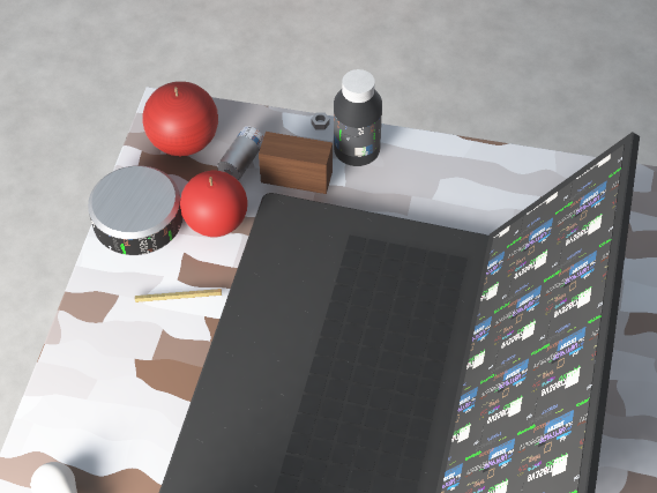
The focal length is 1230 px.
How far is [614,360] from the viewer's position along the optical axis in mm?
1076

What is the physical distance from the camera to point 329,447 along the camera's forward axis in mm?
1016

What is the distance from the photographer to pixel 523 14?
2.557 metres

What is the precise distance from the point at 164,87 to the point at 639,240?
1.555 ft

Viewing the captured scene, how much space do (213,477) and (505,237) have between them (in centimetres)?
33.6

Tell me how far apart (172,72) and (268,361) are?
1.497 meters

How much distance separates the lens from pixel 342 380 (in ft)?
3.454

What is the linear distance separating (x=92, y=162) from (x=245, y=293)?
4.271ft

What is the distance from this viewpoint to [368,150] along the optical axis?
1.186 meters

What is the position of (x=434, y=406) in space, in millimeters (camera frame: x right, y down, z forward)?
(90, 135, 1037)

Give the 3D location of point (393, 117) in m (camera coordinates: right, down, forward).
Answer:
(0.127, -0.253, 2.396)

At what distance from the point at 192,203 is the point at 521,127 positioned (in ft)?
4.504

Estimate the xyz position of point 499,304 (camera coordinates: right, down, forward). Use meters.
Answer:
(0.146, 0.049, 1.051)

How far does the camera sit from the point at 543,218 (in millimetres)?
1053

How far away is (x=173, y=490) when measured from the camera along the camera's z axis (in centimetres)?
99.6

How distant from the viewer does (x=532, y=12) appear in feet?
8.403

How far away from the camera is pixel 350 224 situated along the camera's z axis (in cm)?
114.7

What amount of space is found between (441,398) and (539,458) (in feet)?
0.581
